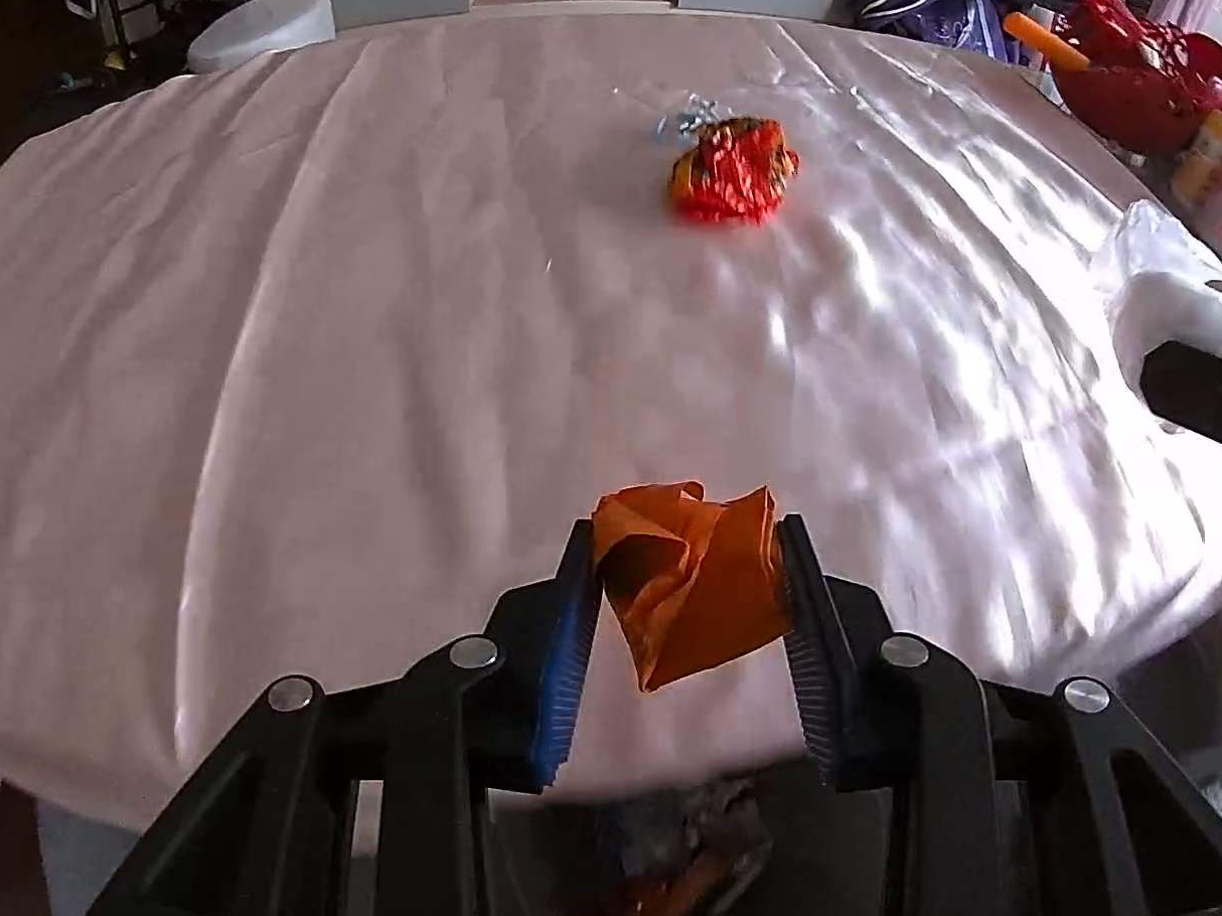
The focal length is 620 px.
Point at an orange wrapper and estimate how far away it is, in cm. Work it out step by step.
Location: (691, 594)
Opposite edges: (608, 602), (778, 537)
Size in the image = √((778 − 608)² + (602 − 537)²) = 182 px
Actual size ≈ 3.5 cm
Depth = focal length × actual size / size in the image = 620 × 3.5 / 182 = 11.9 cm
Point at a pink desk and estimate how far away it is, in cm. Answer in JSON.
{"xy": [288, 287], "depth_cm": 22.8}
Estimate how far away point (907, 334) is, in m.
0.258
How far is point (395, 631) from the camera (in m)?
0.155
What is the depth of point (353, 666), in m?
0.146
